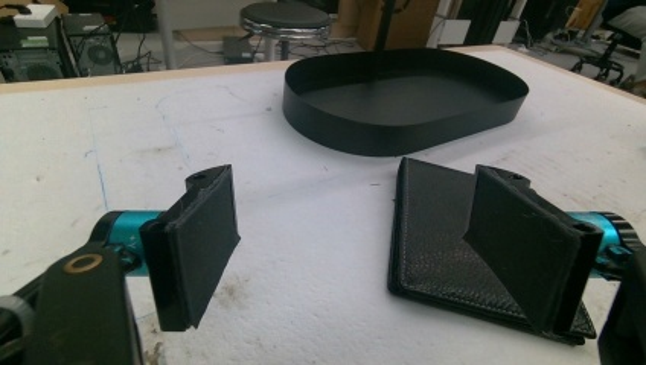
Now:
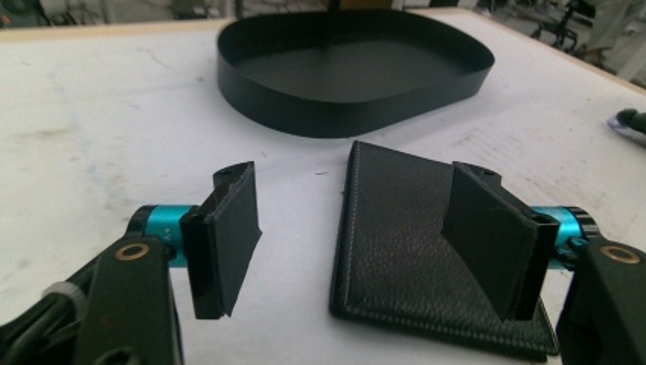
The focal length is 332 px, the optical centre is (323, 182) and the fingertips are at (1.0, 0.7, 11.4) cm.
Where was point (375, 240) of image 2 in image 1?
[425, 236]
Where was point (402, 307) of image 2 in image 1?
[451, 287]
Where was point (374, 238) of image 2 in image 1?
[423, 234]
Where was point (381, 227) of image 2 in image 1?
[429, 226]
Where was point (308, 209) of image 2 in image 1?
[365, 211]
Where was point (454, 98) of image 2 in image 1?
[492, 123]
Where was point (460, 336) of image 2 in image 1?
[502, 315]
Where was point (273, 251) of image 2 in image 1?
[338, 242]
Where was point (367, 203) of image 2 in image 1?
[417, 207]
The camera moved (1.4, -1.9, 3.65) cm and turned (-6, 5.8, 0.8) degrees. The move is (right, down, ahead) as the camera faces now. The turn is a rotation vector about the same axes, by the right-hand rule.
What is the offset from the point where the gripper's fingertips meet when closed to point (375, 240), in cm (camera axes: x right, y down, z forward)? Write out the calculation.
In image 1: (425, 236)
Lens distortion: small
Without the rotation = (425, 236) rotated by (6, -5.8, -0.8) degrees = (389, 199)
Shift in y = 199 - 240 = -41 px
Pixels from centre = 199 - 182 = 17 px
Depth = (focal length * move down - pixels from centre * move ahead) / shift = (332 * (-1.9) - 17 * 3.65) / (-41) = (-630.8 - 62.05) / (-41) = -692.85 / (-41) = 16.9 cm
Right of the camera = (x - centre x) * depth / focal length = (375 - 323) * 16.9 / 332 = 2.6 cm
Down from the camera = (y - centre y) * depth / focal length = (240 - 182) * 16.9 / 332 = 3.0 cm
From the fingertips = (right, down, depth) - fingertips = (2.6, 3.0, 16.9) - (1.0, 0.7, 11.4) = (1.6, 2.3, 5.5) cm
Between the fingers? no
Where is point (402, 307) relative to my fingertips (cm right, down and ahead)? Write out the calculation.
In image 1: (451, 287)
Lens distortion: small
Without the rotation = (451, 287) rotated by (6, -5.8, -0.8) degrees = (412, 246)
Shift in y = 246 - 307 = -61 px
Pixels from centre = 246 - 182 = 64 px
Depth = (focal length * move down - pixels from centre * move ahead) / shift = (332 * (-1.9) - 64 * 3.65) / (-61) = (-630.8 - 233.6) / (-61) = -864.4 / (-61) = 14.2 cm
Right of the camera = (x - centre x) * depth / focal length = (402 - 323) * 14.2 / 332 = 3.4 cm
Down from the camera = (y - centre y) * depth / focal length = (307 - 182) * 14.2 / 332 = 5.3 cm
From the fingertips = (right, down, depth) - fingertips = (3.4, 5.3, 14.2) - (1.0, 0.7, 11.4) = (2.4, 4.6, 2.8) cm
Between the fingers? no
